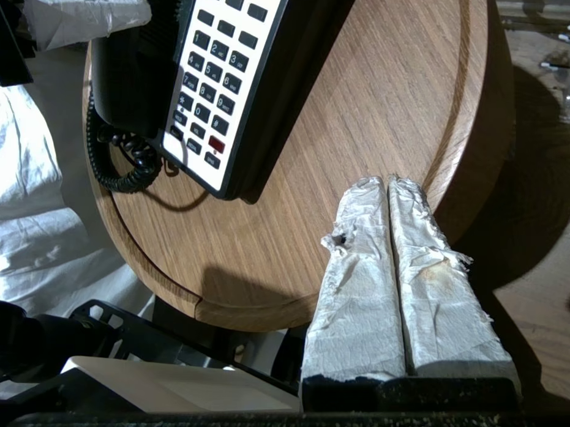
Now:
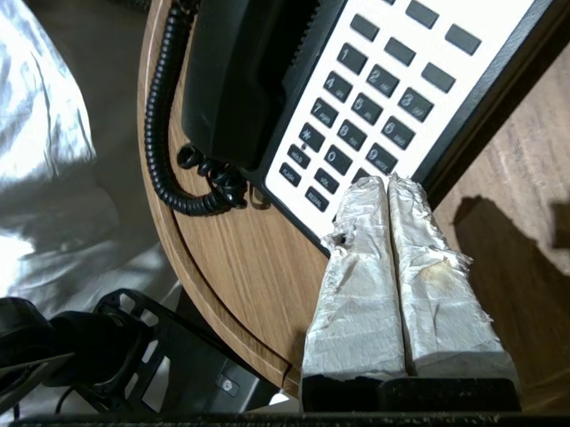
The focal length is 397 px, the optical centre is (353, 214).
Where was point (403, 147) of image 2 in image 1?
[236, 92]
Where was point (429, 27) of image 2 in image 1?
[239, 9]
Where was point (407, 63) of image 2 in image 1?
[231, 35]
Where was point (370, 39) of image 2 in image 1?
[209, 24]
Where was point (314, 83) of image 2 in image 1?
[182, 62]
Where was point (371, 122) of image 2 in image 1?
[217, 80]
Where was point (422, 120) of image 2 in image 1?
[243, 70]
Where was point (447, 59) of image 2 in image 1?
[251, 26]
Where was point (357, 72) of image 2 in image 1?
[205, 48]
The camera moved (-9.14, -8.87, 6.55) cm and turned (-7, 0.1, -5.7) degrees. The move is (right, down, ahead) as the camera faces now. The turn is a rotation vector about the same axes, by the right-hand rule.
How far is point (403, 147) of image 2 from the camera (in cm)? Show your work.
In image 1: (236, 92)
Lens distortion: small
Corrected for the turn = (236, 92) rotated by (7, -0.1, 5.7) degrees = (245, 25)
Parallax in x = 245 - 403 = -158 px
Pixels from centre = 245 - 353 = -108 px
Depth = (focal length * move right - pixels from centre * move ahead) / parallax = (397 * (-9.14) - (-108) * 6.55) / (-158) = (-3628.58 - (-707.4)) / (-158) = -2921.18 / (-158) = 18.5 cm
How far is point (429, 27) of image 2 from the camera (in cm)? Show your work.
In image 1: (239, 9)
Lens distortion: small
Corrected for the turn = (239, 9) rotated by (7, -0.1, 5.7) degrees = (254, -69)
Parallax in x = 254 - 429 = -175 px
Pixels from centre = 254 - 353 = -99 px
Depth = (focal length * move right - pixels from centre * move ahead) / parallax = (397 * (-9.14) - (-99) * 6.55) / (-175) = (-3628.58 - (-648.45)) / (-175) = -2980.13 / (-175) = 17.0 cm
